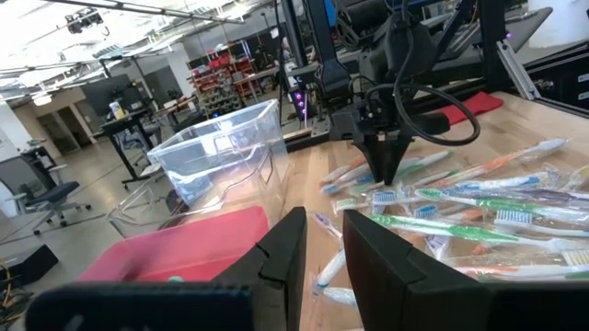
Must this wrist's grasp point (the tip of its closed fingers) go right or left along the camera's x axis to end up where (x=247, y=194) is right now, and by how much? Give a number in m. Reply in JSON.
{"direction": "left", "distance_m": 0.093}

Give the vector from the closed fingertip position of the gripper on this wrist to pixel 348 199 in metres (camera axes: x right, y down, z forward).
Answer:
(0.055, 0.020, 0.268)

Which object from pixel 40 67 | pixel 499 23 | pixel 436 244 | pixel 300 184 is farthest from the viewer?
pixel 40 67

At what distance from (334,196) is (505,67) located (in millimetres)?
496

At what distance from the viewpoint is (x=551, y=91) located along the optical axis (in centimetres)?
63.2

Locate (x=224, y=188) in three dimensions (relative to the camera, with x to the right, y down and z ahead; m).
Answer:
(-0.135, 0.038, 0.553)

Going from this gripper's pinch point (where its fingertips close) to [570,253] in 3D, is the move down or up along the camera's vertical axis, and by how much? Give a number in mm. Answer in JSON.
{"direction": "down", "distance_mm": 43}

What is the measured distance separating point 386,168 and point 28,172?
443.1 centimetres

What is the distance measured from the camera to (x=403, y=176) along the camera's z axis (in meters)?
0.401

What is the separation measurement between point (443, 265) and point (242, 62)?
15.479ft

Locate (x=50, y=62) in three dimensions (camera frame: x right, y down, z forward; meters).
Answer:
(-3.442, -1.470, 4.111)

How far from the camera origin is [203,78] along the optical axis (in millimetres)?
4395

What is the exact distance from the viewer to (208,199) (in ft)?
1.769

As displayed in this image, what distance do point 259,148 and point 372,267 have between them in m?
0.493

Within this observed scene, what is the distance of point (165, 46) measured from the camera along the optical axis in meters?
4.461

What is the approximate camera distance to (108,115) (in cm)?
349.1

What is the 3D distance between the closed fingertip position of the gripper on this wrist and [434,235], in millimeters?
207

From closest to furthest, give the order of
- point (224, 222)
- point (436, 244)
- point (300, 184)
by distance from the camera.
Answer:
point (436, 244), point (224, 222), point (300, 184)

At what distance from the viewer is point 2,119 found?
395.3 centimetres

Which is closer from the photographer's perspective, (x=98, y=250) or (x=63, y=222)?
(x=98, y=250)

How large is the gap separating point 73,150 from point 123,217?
5072 mm

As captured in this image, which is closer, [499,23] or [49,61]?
[499,23]

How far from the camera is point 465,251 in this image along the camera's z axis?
0.249m

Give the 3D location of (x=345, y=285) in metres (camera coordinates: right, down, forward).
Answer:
(0.044, 0.107, 0.272)

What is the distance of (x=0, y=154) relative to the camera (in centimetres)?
361.9

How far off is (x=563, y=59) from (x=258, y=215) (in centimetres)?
70.6

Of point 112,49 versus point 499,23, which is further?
point 112,49
